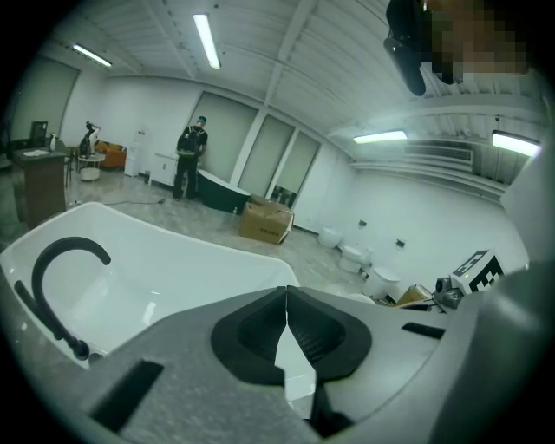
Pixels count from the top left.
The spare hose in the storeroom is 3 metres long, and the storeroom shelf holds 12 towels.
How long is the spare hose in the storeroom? The spare hose is 3 metres long.
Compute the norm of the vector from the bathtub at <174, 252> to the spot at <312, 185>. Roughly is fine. Around 3.6 metres.
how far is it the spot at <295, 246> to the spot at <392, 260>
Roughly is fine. Approximately 2.1 metres.
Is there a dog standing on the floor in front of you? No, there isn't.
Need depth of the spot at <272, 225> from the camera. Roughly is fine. The spot at <272, 225> sits about 2.2 metres away.
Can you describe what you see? I see a bright, white-walled room with a white bathtub close to my gripper, a person in dark clothes standing further back, a cardboard box and some white toilets along the wall.
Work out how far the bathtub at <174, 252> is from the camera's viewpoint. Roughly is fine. It's about 0.6 metres away.
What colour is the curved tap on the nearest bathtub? The curved tap is black.
